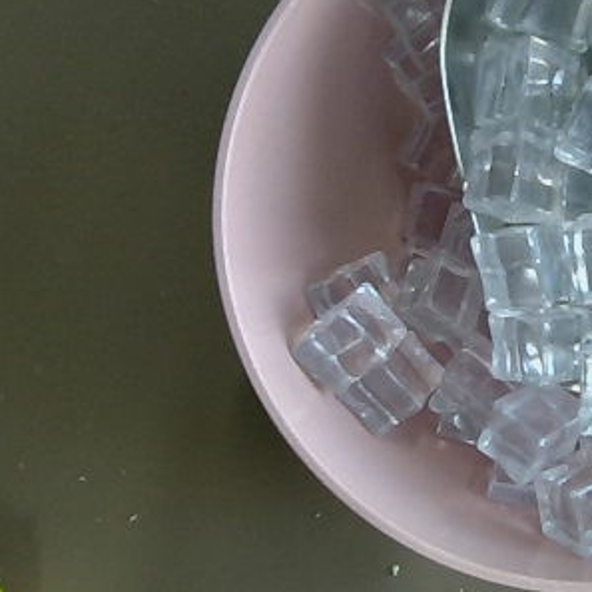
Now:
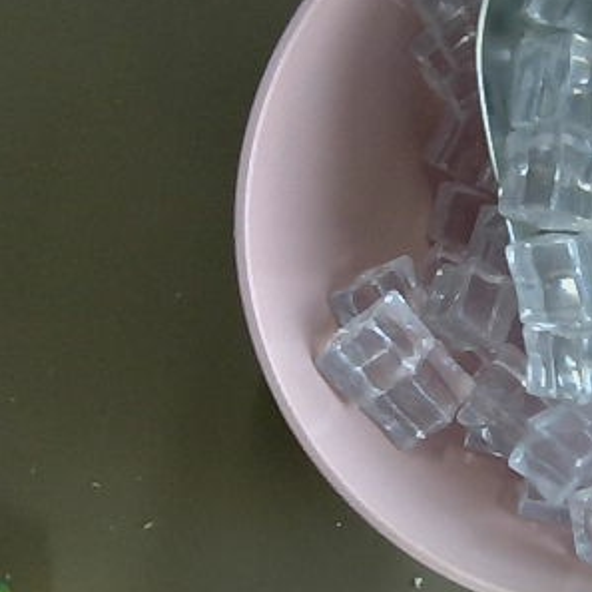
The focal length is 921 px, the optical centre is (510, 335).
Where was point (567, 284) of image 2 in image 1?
[529, 273]
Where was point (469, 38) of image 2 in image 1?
[435, 42]
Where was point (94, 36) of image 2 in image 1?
[80, 46]
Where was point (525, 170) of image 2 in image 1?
[488, 165]
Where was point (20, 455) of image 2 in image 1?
[9, 451]
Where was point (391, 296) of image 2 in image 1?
[364, 287]
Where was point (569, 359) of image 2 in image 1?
[530, 345]
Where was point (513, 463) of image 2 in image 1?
[481, 446]
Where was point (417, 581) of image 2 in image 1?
[395, 568]
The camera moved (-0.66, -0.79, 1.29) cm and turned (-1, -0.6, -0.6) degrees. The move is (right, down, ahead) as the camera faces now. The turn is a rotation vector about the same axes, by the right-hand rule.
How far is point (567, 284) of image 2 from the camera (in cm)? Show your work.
Match in image 1: (529, 273)
Lens distortion: small
With the camera's turn undone = (529, 273) rotated by (1, 0.6, 0.6) degrees = (539, 257)
Parallax in x = 539 − 567 = -28 px
Pixels from centre = 539 − 510 = 29 px
Depth = (focal length × move right − pixels from centre × move ahead) ÷ parallax = (921 × (-0.66) − 29 × 1.29) ÷ (-28) = (-607.86 − 37.41) ÷ (-28) = -645.27 ÷ (-28) = 23.0 cm
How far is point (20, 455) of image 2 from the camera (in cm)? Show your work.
Match in image 1: (9, 451)
Lens distortion: small
With the camera's turn undone = (9, 451) rotated by (1, 0.6, 0.6) degrees = (21, 429)
Parallax in y = 429 − 455 = -26 px
Pixels from centre = 429 − 335 = 94 px
Depth = (focal length × move down − pixels from centre × move ahead) ÷ parallax = (921 × (-0.79) − 94 × 1.29) ÷ (-26) = (-727.59 − 121.26) ÷ (-26) = -848.85 ÷ (-26) = 32.6 cm
